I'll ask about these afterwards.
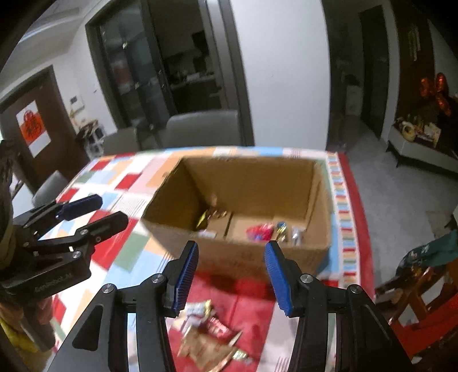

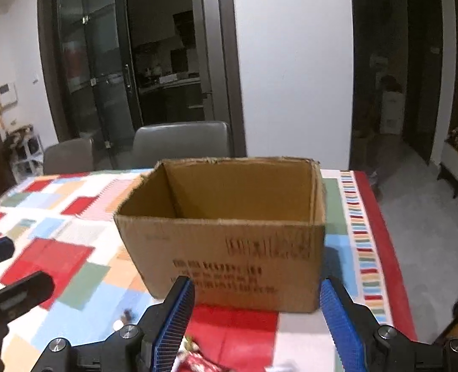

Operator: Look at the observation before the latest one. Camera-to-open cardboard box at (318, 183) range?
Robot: 22.6 cm
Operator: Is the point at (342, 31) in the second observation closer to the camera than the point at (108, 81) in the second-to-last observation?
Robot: yes
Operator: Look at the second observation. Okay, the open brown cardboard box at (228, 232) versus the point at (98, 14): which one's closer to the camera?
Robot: the open brown cardboard box at (228, 232)
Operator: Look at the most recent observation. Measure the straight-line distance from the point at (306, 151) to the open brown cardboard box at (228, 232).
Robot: 128.2 cm
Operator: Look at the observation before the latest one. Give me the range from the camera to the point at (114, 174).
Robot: 67.6 cm
